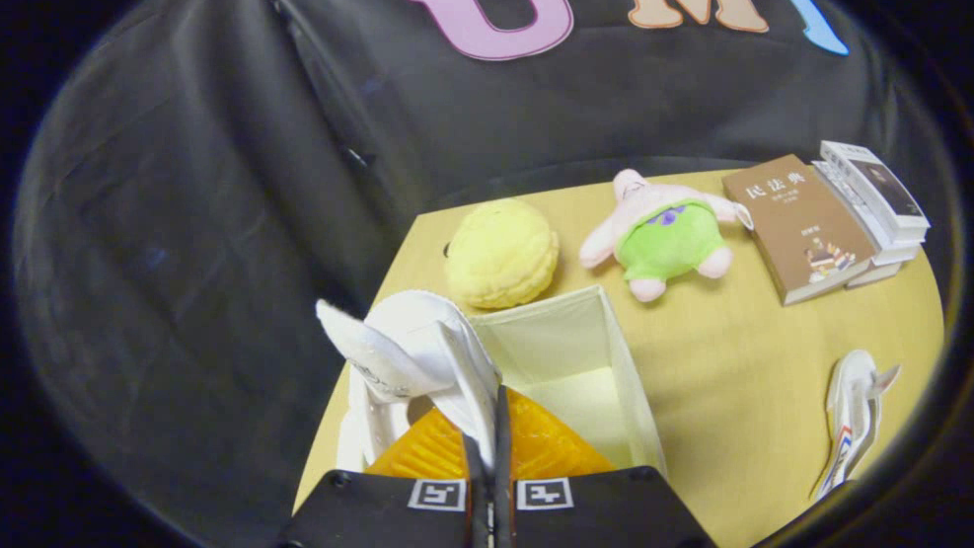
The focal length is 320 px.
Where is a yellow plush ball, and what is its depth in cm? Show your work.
Location: (505, 244)
Endpoints: (447, 253), (558, 253)
Size in pixels = 558 - 447 = 111 px
Real size: about 14.9 cm
Distance from the camera = focal length * real size / size in pixels = 320 * 14.9 / 111 = 43.0 cm
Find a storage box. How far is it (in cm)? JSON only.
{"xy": [553, 341], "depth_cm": 27.5}
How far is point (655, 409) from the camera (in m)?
0.282
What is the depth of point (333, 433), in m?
0.374
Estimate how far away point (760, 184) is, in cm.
38.3
